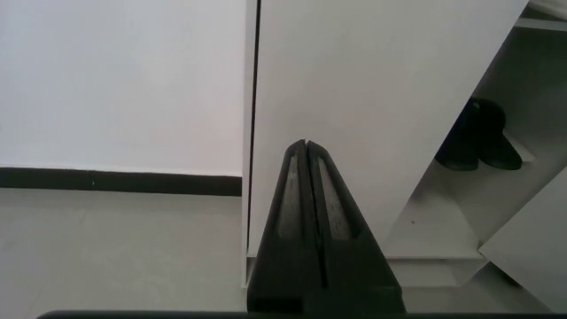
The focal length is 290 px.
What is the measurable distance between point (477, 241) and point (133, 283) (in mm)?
719

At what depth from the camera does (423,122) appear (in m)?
0.332

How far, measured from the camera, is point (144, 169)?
2.334 ft

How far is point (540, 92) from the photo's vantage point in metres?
0.478

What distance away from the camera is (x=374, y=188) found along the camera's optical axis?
40.2 centimetres

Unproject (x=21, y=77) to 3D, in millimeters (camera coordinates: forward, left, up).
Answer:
(550, 498, 164)

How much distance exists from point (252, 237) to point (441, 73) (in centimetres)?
33.4

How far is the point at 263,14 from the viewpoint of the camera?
0.235m

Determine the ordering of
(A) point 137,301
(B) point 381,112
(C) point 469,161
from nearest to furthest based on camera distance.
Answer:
(B) point 381,112
(C) point 469,161
(A) point 137,301

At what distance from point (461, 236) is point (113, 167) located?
807mm

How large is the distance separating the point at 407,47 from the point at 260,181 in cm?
21.8

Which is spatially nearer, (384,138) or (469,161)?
(384,138)

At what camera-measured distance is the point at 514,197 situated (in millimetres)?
517

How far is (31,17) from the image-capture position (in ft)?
1.588

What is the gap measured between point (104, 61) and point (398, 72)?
1.710 ft

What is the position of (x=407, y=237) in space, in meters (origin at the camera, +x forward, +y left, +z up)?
(0.593, -0.257, -0.152)

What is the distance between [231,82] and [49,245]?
0.540 meters

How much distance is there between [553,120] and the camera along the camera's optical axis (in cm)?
45.7

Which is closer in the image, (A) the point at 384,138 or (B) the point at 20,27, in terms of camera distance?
(A) the point at 384,138

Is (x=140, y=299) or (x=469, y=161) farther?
(x=140, y=299)

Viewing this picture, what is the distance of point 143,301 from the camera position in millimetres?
575

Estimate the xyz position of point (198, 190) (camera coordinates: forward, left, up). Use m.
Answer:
(0.753, 0.217, -0.071)

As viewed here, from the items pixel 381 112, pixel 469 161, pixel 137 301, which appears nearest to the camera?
pixel 381 112
